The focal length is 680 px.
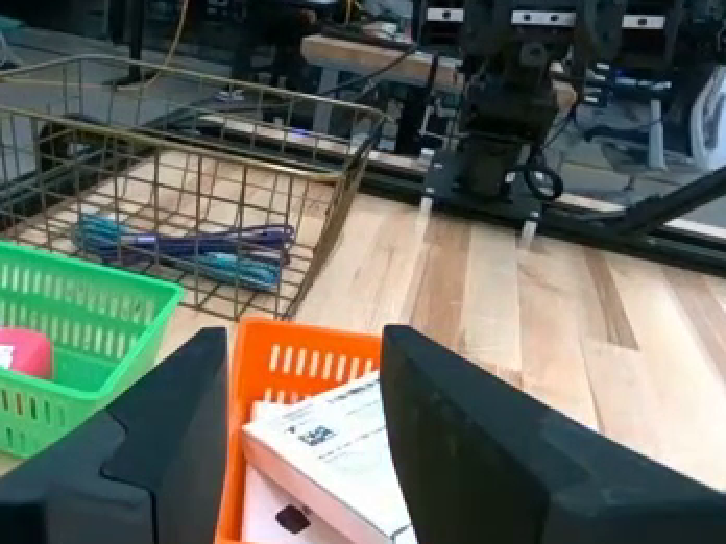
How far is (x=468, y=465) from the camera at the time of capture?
79 millimetres

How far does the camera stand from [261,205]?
0.657 metres

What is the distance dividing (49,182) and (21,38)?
16.141ft

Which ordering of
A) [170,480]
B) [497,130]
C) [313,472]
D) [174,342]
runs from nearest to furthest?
[170,480] → [313,472] → [174,342] → [497,130]

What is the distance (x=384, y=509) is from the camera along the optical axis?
0.232m

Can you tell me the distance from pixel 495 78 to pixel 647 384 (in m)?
0.332

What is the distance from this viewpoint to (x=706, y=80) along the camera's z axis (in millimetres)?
2030

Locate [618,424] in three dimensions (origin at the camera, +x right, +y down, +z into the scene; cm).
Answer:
(15.2, 9.2, 44.4)

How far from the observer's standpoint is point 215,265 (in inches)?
19.29

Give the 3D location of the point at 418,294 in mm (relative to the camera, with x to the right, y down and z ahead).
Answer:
(41, 18, 550)

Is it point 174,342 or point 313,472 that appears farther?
point 174,342

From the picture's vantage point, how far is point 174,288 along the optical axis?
35.4 cm

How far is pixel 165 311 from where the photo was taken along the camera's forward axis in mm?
333

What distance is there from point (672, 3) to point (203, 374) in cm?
55.9

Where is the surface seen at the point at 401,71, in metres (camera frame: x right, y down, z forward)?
(0.105, -0.582, 1.978)

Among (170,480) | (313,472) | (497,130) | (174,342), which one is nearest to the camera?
(170,480)

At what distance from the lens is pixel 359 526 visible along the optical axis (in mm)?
233

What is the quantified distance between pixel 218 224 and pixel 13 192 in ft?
0.579

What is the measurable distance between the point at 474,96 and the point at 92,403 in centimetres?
54.0

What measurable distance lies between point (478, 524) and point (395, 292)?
1.537ft

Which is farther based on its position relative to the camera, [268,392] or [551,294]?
[551,294]

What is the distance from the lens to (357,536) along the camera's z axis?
23.6 centimetres
